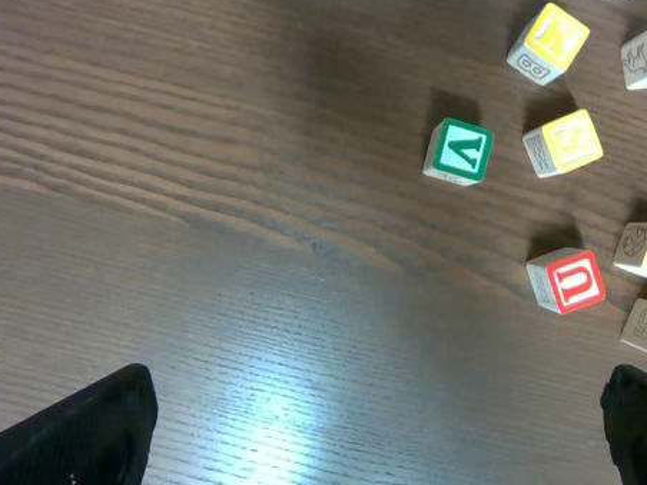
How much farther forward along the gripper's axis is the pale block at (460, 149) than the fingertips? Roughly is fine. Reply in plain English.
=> Measured along the approach axis, the fingertips are short of the pale block at (460, 149) by 19 centimeters.
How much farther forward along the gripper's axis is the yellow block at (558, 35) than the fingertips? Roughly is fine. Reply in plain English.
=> Measured along the approach axis, the fingertips are short of the yellow block at (558, 35) by 22 centimeters.
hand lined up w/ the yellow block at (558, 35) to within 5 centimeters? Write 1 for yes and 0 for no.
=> 0
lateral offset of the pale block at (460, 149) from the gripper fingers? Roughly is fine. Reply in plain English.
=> For the fingers to line up with the pale block at (460, 149), the hand should shift 5 centimeters right.
